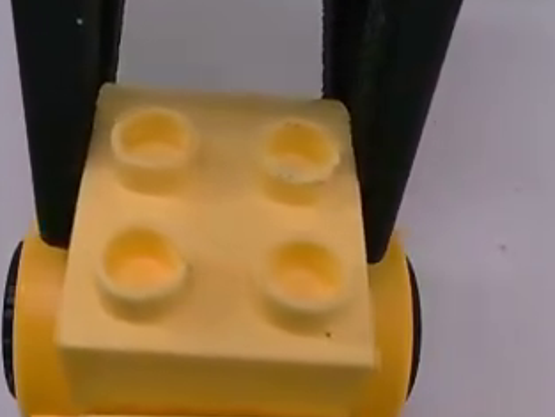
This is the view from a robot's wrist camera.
- lens-to-spot at (288, 118) distance: 3.4 inches
- the spot at (101, 157) distance to camera: 3.1 inches
- the spot at (171, 219) camera distance: 3.0 inches
- depth at the spot at (298, 210): 3.1 inches
